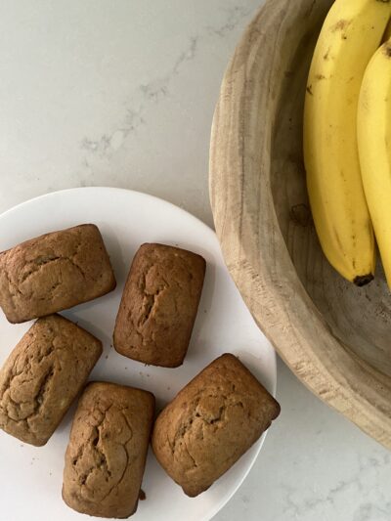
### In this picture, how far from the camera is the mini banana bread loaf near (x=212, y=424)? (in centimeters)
58.5 cm

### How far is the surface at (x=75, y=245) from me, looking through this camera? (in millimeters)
609 mm

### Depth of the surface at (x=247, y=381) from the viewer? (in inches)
23.3 in

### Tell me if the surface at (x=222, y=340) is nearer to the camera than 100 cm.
yes

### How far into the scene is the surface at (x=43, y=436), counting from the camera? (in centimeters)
61.2 cm

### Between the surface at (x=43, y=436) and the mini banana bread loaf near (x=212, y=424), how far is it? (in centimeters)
11.5 cm

